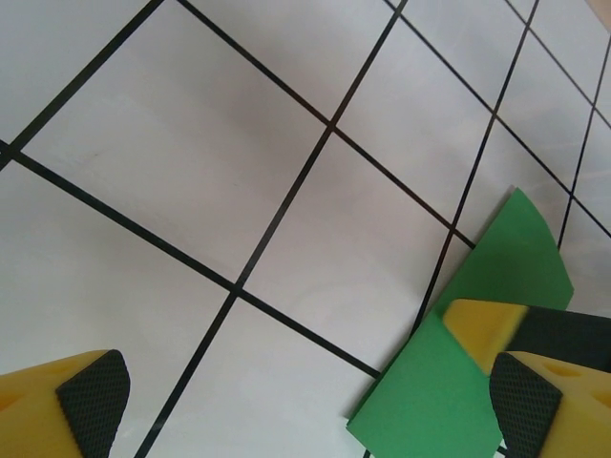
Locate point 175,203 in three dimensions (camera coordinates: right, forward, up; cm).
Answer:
(-5.5, 16.0, 1.2)

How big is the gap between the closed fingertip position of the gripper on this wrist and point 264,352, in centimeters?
8.0

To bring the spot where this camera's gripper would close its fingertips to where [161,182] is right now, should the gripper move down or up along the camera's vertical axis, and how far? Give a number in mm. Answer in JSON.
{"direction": "up", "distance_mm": 55}

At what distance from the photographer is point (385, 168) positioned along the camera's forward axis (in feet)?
0.707

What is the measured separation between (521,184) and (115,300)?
270mm

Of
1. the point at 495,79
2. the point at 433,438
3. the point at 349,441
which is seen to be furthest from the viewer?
the point at 495,79

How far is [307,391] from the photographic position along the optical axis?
0.176 metres

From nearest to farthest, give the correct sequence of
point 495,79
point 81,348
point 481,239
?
point 81,348
point 481,239
point 495,79

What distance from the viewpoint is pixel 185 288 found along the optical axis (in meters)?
0.158

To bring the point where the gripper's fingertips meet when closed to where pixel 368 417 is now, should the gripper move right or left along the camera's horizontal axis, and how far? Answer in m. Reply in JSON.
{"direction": "right", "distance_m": 0.031}

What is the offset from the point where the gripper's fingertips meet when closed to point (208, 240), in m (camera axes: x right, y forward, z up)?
(-0.043, 0.071, 0.030)

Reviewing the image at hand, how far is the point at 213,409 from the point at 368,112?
17.1 cm

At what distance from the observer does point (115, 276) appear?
0.147 m

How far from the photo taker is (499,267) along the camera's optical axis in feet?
0.807

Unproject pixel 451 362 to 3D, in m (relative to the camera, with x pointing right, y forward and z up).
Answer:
(0.085, 0.217, -0.076)

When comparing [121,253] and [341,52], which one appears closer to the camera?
[121,253]

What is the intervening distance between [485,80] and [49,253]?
0.284m

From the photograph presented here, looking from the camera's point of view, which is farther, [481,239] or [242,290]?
[481,239]

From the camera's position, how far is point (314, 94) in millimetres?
200

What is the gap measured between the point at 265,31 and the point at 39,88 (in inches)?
4.19

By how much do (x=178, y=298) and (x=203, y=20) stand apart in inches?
5.10

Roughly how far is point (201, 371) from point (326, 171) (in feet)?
0.368

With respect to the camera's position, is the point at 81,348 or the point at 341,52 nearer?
the point at 81,348

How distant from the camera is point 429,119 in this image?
23.7 centimetres

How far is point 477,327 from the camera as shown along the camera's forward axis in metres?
0.179

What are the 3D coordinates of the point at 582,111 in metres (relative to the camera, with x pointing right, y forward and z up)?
(0.242, 0.324, 0.104)

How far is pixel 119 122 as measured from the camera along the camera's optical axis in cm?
15.5
